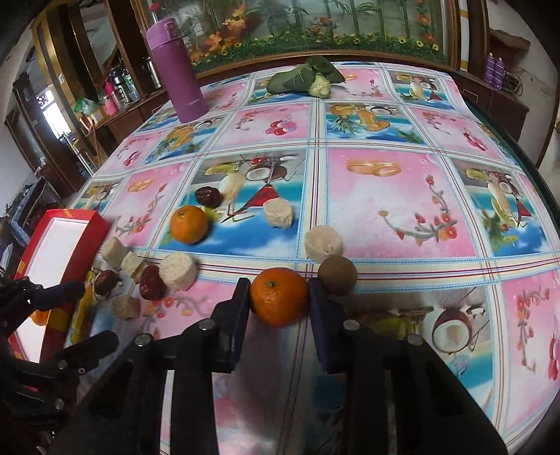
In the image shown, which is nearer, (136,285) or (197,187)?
(136,285)

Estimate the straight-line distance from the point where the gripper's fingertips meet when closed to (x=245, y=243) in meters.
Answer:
0.047

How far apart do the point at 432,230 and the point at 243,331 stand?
147 mm

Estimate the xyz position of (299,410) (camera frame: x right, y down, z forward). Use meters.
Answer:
(0.012, 0.096, 0.085)

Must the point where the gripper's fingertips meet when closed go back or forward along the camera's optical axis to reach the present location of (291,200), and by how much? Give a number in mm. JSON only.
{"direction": "forward", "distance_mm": 47}

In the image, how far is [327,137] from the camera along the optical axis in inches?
8.87

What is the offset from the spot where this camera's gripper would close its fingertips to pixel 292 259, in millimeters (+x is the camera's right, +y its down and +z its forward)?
(9, -17, 14)

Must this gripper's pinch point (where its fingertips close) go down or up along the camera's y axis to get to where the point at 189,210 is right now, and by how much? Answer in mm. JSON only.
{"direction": "up", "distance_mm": 52}

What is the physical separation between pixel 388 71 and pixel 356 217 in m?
0.399

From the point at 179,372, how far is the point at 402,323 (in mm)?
116

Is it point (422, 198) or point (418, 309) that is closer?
point (418, 309)

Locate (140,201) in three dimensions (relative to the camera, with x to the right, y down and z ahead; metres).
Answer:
(-0.168, -0.036, 0.226)

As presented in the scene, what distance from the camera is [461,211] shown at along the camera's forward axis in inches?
5.35

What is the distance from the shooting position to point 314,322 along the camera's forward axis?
0.089m

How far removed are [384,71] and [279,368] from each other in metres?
0.513

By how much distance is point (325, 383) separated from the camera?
9.3 cm

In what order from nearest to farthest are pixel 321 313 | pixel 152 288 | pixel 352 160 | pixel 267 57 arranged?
1. pixel 321 313
2. pixel 152 288
3. pixel 352 160
4. pixel 267 57

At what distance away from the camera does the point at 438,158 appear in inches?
6.98

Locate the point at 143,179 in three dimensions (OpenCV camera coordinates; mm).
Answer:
(-192, -74, 260)

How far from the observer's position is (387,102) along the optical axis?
278 mm

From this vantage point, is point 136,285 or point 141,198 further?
point 141,198

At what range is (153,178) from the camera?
0.252 metres

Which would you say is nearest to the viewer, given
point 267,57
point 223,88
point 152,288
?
point 152,288

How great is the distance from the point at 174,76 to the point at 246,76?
0.198 m

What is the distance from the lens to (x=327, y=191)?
17.4 cm

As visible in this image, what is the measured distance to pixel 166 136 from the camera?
1.131 ft
